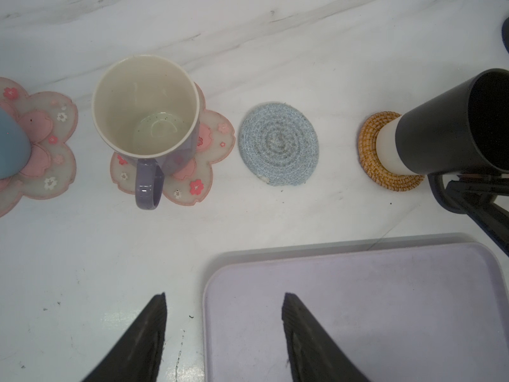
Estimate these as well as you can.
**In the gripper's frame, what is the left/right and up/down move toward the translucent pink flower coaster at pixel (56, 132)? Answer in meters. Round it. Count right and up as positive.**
-0.20, 0.03

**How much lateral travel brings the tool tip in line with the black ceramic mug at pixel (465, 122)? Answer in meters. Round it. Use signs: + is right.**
0.21

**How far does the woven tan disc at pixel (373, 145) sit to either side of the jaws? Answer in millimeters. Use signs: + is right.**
202

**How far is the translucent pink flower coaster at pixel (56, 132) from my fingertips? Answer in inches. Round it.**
11

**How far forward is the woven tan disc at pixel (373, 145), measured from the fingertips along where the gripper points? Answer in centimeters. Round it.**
22

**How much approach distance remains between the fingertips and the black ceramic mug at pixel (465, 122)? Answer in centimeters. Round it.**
13

